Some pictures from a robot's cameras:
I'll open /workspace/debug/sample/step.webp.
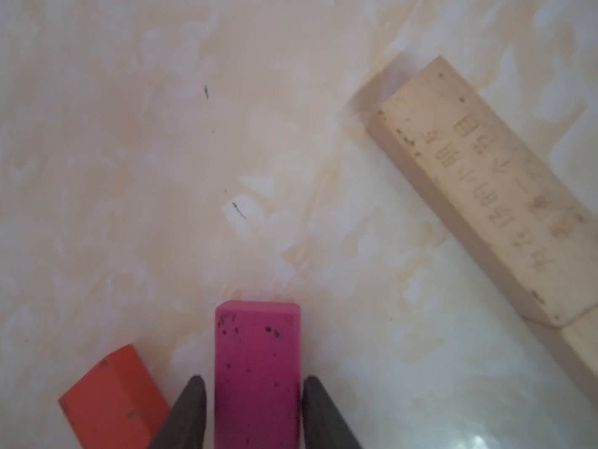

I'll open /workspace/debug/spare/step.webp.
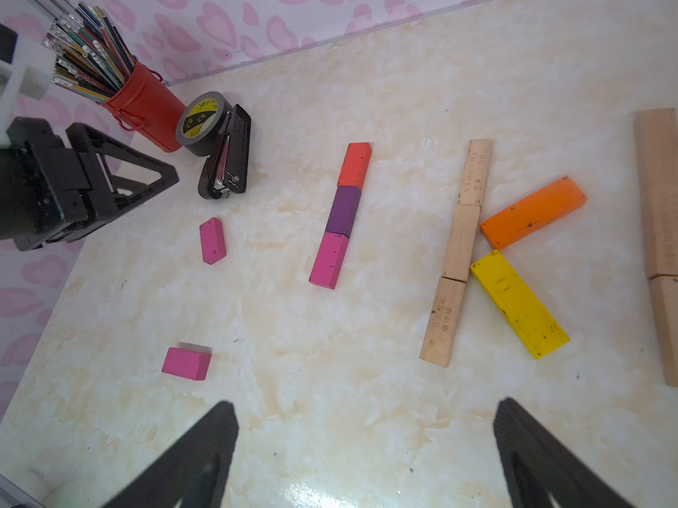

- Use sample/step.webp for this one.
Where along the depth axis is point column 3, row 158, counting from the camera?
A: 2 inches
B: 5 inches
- B
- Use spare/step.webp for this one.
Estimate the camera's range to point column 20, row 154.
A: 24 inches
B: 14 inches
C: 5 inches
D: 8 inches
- D
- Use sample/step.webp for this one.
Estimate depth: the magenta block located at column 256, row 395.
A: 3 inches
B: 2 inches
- A
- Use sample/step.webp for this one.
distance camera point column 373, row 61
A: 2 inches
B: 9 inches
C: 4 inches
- C
